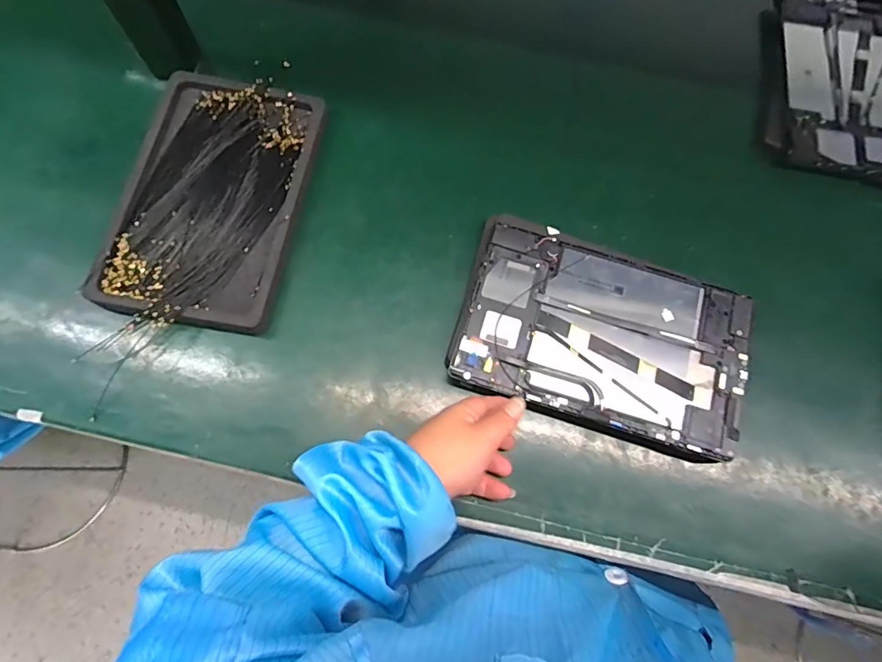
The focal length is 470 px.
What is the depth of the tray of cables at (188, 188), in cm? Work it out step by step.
Opposite edges: (238, 82), (171, 320)
True size ~ 23.6 cm
Size in the image = sqrt((238 - 171)**2 + (320 - 82)**2) = 247 px
Depth = focal length * true size / size in the image = 470 * 23.6 / 247 = 44.9 cm
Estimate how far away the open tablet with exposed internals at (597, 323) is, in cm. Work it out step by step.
Opposite edges: (465, 290), (748, 381)
True size ~ 25.8 cm
Size in the image = sqrt((748 - 465)**2 + (381 - 290)**2) = 297 px
Depth = focal length * true size / size in the image = 470 * 25.8 / 297 = 40.8 cm
